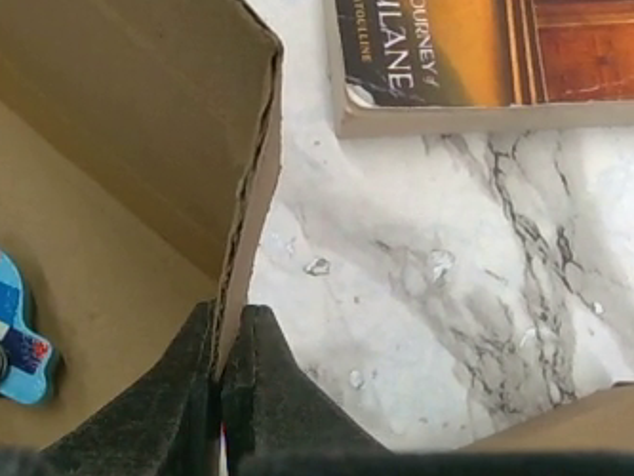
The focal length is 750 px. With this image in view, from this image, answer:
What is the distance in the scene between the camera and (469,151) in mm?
289

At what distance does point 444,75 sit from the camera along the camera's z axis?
0.27 m

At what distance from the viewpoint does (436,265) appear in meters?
0.28

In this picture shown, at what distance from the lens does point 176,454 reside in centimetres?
7.7

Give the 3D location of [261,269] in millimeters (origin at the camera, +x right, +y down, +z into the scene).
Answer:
(-20, 11, 269)

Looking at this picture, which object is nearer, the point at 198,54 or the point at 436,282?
the point at 198,54

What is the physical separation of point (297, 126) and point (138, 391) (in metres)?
0.20

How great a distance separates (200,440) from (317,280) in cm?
19.1

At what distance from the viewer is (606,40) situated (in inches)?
11.13

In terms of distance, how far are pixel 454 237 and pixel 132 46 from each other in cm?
16.5

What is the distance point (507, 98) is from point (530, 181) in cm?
3.7

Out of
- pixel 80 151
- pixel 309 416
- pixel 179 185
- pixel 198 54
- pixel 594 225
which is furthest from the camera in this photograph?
pixel 594 225

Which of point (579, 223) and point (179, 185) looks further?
point (579, 223)

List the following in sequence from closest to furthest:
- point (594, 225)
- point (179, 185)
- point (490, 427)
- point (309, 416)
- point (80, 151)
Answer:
1. point (309, 416)
2. point (179, 185)
3. point (80, 151)
4. point (490, 427)
5. point (594, 225)

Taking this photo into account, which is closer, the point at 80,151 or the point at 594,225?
the point at 80,151

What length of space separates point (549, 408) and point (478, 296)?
46mm

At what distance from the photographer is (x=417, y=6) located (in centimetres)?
27.6

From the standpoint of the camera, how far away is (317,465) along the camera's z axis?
34 mm

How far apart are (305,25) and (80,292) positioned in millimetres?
132

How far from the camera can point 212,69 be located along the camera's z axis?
5.10 inches

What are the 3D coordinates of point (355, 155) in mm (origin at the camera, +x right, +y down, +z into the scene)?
(14, -31, 283)

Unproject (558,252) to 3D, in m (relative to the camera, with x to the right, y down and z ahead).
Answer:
(0.089, 0.005, 0.285)

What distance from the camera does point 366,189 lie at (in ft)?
0.92
